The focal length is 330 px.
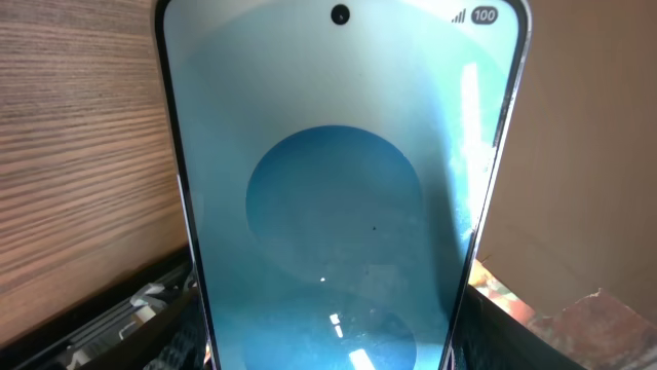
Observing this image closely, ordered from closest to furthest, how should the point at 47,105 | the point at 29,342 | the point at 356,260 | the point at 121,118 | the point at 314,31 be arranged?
the point at 314,31
the point at 356,260
the point at 47,105
the point at 121,118
the point at 29,342

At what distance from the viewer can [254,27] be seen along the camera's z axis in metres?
0.065

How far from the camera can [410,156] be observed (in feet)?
0.249

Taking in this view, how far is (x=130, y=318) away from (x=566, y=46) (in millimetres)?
843

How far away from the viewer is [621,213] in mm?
696

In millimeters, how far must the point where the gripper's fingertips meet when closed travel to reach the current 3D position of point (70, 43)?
146

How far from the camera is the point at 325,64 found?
6.8 centimetres

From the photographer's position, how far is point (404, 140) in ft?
0.244

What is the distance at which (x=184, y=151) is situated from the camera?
7.4cm

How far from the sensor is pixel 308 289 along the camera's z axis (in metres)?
0.090

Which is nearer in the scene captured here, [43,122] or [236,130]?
[236,130]

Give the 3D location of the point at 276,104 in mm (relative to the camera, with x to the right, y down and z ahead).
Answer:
(-11, -17, 71)

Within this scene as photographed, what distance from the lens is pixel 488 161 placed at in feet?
0.244

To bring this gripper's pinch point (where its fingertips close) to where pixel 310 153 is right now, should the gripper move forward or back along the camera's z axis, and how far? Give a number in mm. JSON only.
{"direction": "back", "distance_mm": 20}

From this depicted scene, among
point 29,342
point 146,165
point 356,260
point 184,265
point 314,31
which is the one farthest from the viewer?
point 184,265

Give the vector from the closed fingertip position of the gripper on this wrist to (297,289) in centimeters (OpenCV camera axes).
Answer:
(-0.8, -0.6, -0.6)

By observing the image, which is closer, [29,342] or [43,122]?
[43,122]

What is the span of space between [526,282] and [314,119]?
3.126 feet

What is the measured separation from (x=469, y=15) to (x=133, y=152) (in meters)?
0.213

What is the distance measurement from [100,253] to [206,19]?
27.2 cm

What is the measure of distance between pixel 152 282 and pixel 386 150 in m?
0.363

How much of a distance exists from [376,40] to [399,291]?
2.49 inches

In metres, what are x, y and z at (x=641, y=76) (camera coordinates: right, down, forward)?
(0.579, -0.202, 0.612)

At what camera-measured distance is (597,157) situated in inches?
26.86

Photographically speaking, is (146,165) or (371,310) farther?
(146,165)

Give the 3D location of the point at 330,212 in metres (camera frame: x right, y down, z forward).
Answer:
(0.000, 0.006, 0.081)

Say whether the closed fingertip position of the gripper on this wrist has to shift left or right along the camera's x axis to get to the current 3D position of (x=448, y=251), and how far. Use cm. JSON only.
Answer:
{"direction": "right", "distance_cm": 3.1}
